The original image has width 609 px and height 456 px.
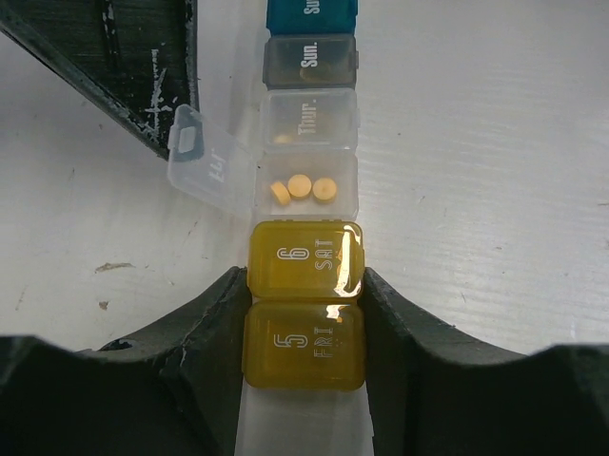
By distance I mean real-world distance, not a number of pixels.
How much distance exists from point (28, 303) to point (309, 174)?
0.131 metres

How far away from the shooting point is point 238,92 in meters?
0.181

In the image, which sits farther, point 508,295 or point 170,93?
point 508,295

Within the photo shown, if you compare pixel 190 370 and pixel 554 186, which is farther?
pixel 554 186

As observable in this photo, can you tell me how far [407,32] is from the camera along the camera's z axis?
18.8cm

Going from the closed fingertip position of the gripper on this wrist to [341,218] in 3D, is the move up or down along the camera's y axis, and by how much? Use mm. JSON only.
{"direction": "up", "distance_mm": 24}

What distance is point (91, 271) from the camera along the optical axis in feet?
0.521

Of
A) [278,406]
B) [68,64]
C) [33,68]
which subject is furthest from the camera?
[33,68]

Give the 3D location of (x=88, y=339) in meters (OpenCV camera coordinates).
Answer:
(-0.088, 0.044, 0.151)

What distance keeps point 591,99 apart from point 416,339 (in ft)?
0.559

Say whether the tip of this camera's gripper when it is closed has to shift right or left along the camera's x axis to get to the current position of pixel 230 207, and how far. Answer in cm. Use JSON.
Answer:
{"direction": "left", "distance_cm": 3.2}

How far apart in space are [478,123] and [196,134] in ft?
0.418

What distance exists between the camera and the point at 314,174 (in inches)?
6.07

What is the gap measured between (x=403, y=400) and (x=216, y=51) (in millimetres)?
181

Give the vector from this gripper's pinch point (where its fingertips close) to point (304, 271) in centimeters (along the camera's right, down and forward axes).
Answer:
(0.0, -0.4, -2.0)

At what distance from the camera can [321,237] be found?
13.2cm

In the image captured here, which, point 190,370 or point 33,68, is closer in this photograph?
point 190,370

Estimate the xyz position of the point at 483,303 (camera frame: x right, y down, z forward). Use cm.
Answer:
(7.2, 2.9, 15.0)

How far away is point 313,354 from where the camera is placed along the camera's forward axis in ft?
0.401

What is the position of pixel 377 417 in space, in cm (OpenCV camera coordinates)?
(2.1, 5.3, 10.6)

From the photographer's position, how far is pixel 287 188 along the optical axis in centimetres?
15.3

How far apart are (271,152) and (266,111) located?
0.060ft

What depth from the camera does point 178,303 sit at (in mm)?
154

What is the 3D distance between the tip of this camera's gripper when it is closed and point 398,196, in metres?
0.055

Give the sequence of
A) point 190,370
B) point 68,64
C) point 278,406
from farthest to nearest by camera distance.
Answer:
point 278,406, point 68,64, point 190,370

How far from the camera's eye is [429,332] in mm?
83

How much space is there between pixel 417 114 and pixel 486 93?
36 mm
